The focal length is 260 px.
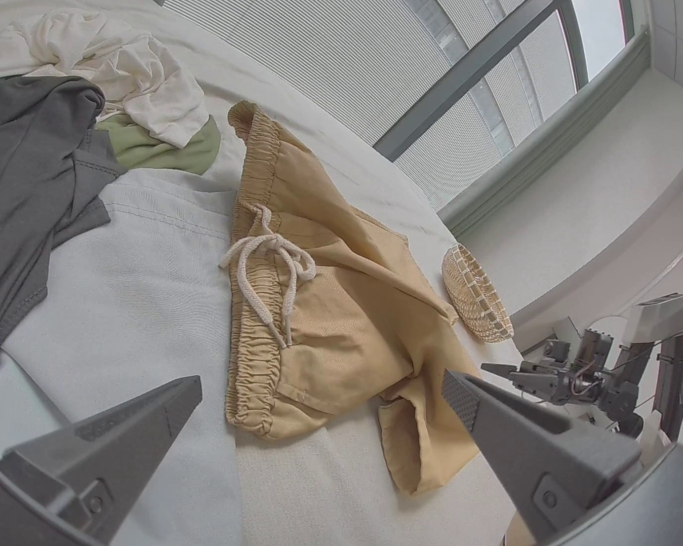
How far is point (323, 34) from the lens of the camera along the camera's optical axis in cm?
85.5

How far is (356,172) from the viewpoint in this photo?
659 mm

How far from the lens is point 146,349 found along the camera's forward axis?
0.364ft

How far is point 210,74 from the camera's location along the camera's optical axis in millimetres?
374

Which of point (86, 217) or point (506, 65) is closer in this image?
point (86, 217)

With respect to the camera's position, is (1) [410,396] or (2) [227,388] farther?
(1) [410,396]

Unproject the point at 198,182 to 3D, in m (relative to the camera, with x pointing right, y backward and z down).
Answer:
(-0.132, -0.206, -0.083)

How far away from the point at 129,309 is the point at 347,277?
170 mm

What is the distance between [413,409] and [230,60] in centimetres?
85.8

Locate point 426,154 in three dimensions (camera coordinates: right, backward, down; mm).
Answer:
(539, -1462, -721)

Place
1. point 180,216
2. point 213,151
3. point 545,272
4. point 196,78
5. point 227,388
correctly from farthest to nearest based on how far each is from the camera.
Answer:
1. point 545,272
2. point 196,78
3. point 213,151
4. point 180,216
5. point 227,388

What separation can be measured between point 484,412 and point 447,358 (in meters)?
0.161

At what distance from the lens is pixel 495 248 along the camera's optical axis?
190.6 centimetres

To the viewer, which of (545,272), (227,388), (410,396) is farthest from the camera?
(545,272)

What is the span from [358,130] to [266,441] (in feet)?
4.933

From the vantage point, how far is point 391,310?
0.239 meters

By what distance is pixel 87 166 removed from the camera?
11.2 centimetres

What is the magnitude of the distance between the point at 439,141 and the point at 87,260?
169.9 cm

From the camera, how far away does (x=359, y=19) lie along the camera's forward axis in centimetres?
83.4

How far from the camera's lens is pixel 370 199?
0.602m

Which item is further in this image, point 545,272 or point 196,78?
point 545,272

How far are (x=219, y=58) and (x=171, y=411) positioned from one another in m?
0.754

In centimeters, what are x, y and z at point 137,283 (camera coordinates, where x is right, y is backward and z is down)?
(-11.6, -12.0, 0.8)
